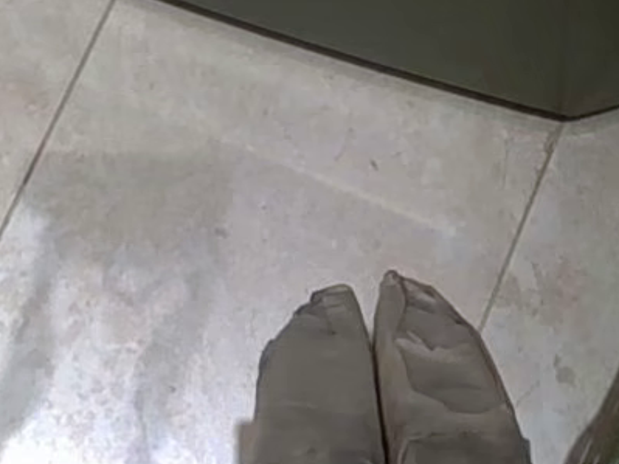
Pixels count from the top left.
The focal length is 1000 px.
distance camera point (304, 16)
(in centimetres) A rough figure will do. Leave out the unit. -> 71
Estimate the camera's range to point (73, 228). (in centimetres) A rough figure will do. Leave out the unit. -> 72
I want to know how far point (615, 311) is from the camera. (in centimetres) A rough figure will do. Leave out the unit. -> 72
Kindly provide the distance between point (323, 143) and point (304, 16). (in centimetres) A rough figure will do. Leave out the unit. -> 9
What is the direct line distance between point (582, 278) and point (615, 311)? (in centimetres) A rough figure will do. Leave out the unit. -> 3
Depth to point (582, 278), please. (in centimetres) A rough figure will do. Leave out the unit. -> 73
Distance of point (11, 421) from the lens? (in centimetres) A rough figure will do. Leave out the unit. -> 68
